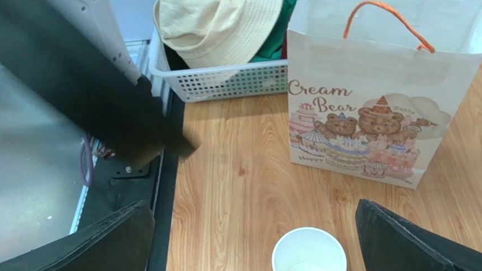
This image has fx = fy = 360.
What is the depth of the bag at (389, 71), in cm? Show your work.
Actual size ≈ 20.4 cm
Edge pixels: (287, 49), (467, 88)
Size in the image = √((467 − 287)² + (88 − 49)²) = 184 px
Depth = focal length × actual size ÷ size in the image = 360 × 20.4 ÷ 184 = 39.9 cm
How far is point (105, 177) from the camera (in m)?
0.640
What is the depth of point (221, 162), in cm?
64.2
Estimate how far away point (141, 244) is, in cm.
13.4
